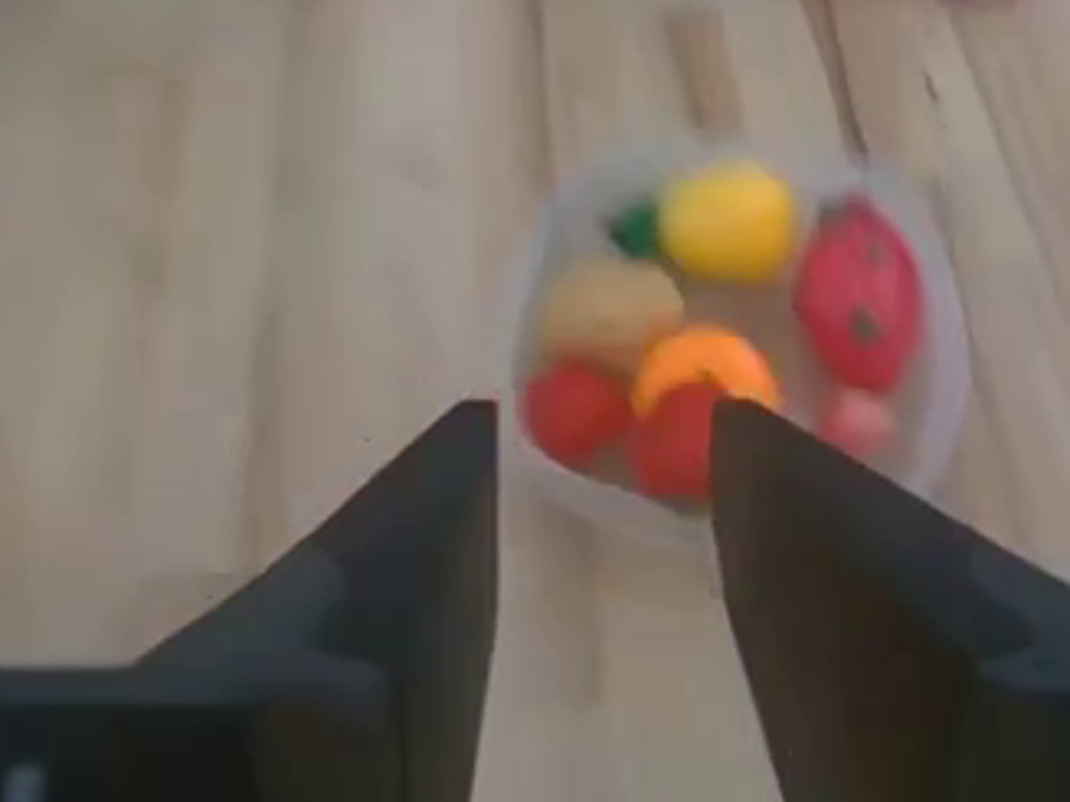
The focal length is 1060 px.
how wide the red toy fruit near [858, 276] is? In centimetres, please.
The red toy fruit near [858, 276]: about 4.6 cm.
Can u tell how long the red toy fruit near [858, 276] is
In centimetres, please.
Estimated 7.3 cm.
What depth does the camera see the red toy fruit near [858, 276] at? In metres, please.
The camera is 0.401 m from the red toy fruit near [858, 276].
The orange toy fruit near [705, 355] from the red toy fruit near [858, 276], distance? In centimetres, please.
Roughly 6.8 cm in a straight line.
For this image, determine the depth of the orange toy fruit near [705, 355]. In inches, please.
It's about 15.2 in away.
